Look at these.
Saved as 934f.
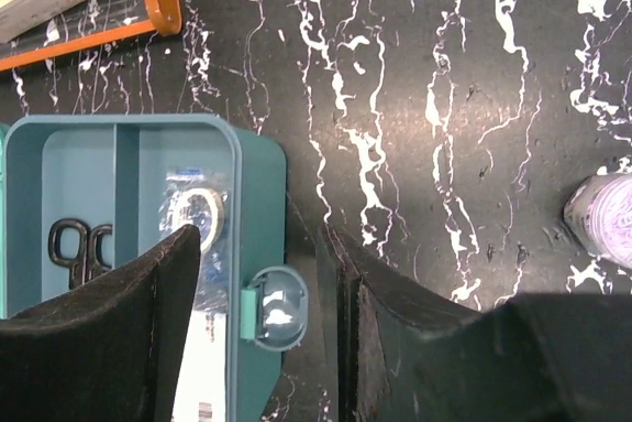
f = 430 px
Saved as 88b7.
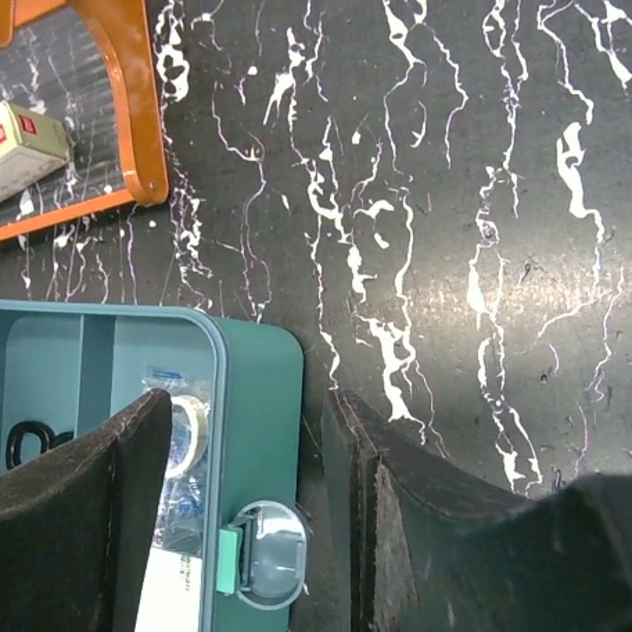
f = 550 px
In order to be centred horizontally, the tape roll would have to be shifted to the right.
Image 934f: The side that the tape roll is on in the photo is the left.
